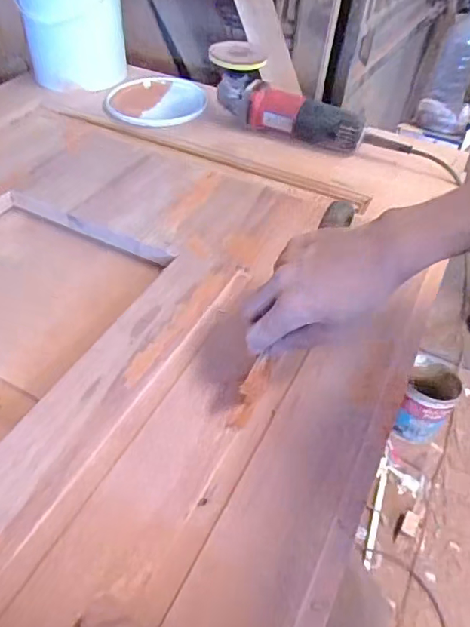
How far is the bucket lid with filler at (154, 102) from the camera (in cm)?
88.2
